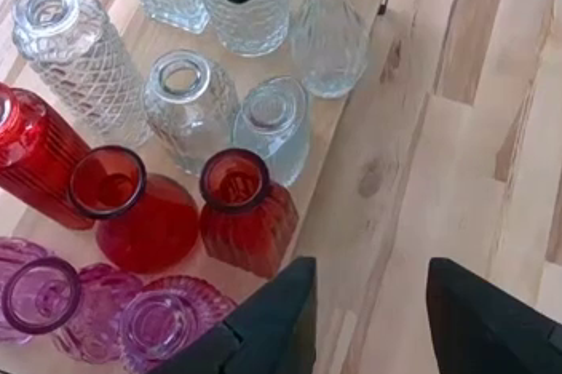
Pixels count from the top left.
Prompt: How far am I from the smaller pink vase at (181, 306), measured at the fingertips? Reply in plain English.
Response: From the fingertips, the distance to the smaller pink vase at (181, 306) comes to 16.5 centimetres.

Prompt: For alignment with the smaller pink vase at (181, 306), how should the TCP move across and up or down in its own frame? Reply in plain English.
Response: The sideways and vertical offset from the gripper's axis to the smaller pink vase at (181, 306) is 8.3 centimetres to the left and 8.1 centimetres down.

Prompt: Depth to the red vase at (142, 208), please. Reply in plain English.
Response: The camera sees the red vase at (142, 208) at a depth of 29.9 centimetres.

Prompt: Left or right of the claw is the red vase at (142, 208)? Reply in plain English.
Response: The red vase at (142, 208) lies to the gripper's left.

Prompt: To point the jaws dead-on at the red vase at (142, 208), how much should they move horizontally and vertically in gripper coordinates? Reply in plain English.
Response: To line the gripper up with the red vase at (142, 208) in its own frame, it should move 12.1 centimetres to the left and 5.6 centimetres down.

